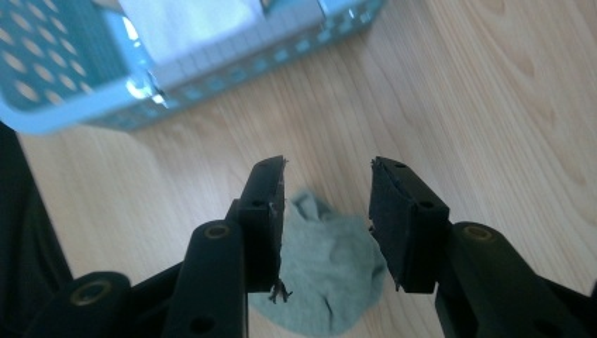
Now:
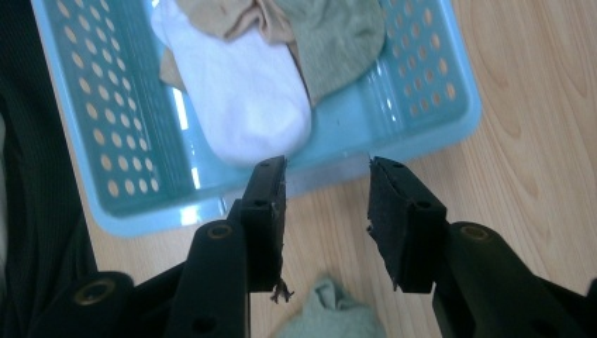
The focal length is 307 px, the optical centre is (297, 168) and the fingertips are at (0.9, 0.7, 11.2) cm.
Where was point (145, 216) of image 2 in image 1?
[66, 104]
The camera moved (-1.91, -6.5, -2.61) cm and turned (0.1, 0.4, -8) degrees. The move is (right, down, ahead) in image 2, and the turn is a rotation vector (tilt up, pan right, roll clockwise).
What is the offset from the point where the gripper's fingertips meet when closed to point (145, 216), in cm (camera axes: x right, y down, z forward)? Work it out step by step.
Same point in image 1: (66, 104)
Lens distortion: small
Corrected for the turn = (66, 104) rotated by (-0.1, -0.4, 8) degrees = (74, 72)
Disparity in y = 72 - 216 = -144 px
Pixels from centre = 72 - 168 = -96 px
Depth = (focal length * move down - pixels from centre * move ahead) / disparity = (307 * (-6.5) - (-96) * (-2.61)) / (-144) = (-1995.5 - 250.56) / (-144) = -2246.06 / (-144) = 15.6 cm
Right of the camera = (x - centre x) * depth / focal length = (145 - 297) * 15.6 / 307 = -7.7 cm
Down from the camera = (y - centre y) * depth / focal length = (216 - 168) * 15.6 / 307 = 2.4 cm
From the fingertips = (right, down, depth) - fingertips = (-7.7, 2.4, 15.6) - (0.9, 0.7, 11.2) = (-8.6, 1.7, 4.4) cm
Between the fingers? no
